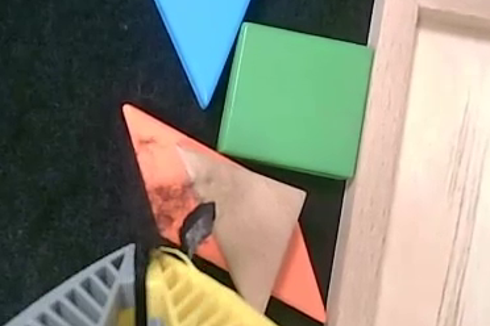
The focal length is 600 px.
From this vantage point, how far off is the blue triangle at pixel [203, 3]?
15.5 centimetres
How wide must the gripper open to fit around the green square at pixel [294, 113]?
3.5 centimetres
Estimate depth: the green square at pixel [294, 113].
15.2 centimetres
